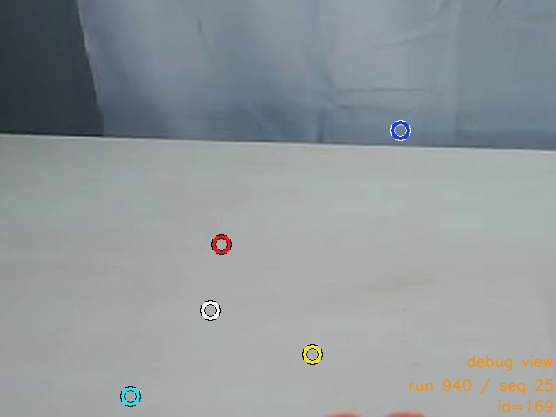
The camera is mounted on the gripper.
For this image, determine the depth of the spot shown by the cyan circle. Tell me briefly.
Approximately 43.6cm.
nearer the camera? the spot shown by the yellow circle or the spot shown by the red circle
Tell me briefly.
The spot shown by the yellow circle sits closer.
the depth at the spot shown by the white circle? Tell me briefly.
The camera is 49.9cm from the spot shown by the white circle.
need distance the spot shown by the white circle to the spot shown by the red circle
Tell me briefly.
It comes to 7.5cm.
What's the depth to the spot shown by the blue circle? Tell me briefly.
About 71.2cm.
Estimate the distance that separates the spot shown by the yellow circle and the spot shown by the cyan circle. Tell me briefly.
roughly 9.2cm
